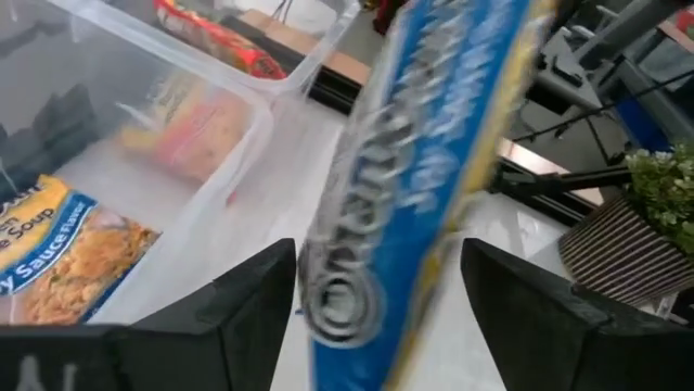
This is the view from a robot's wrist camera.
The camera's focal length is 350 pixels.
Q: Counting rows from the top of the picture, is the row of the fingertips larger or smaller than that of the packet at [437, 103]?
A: Larger
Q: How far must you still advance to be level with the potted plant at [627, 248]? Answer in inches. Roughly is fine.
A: Around 11 inches
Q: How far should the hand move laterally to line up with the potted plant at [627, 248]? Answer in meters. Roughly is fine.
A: 0.32 meters right
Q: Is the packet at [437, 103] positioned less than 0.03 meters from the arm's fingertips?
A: No
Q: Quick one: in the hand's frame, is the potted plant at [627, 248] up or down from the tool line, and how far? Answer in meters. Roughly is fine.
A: 0.14 meters down
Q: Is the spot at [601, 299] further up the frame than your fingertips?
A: No
